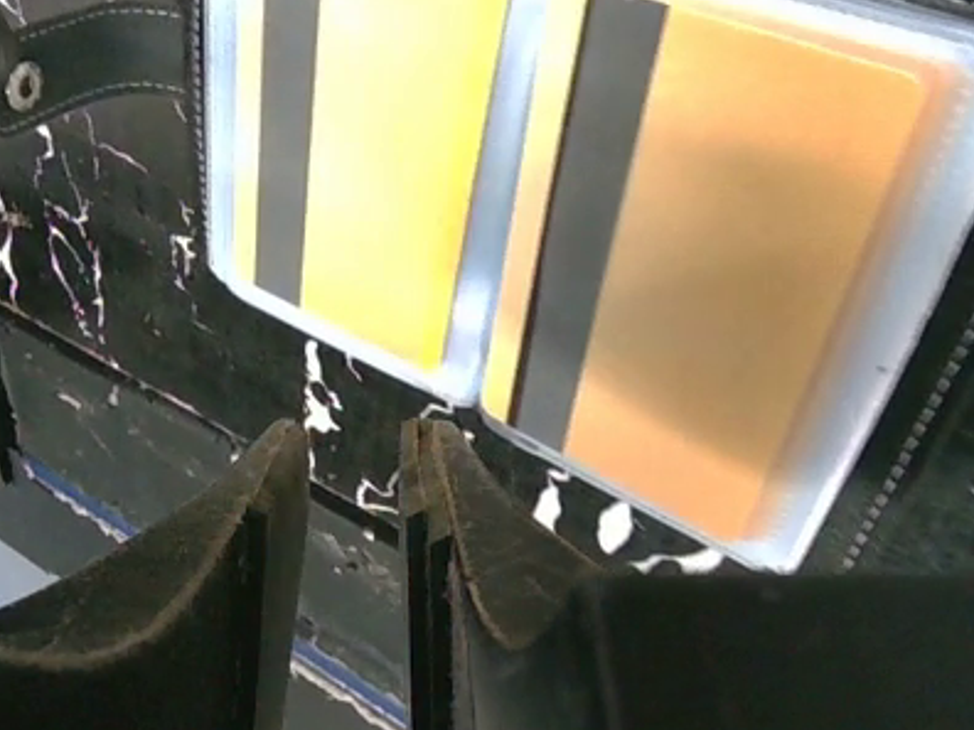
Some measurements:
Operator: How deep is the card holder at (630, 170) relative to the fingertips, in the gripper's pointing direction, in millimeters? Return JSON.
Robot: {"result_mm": 31}
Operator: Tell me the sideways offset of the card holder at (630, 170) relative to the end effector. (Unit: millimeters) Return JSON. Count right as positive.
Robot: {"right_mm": 43}
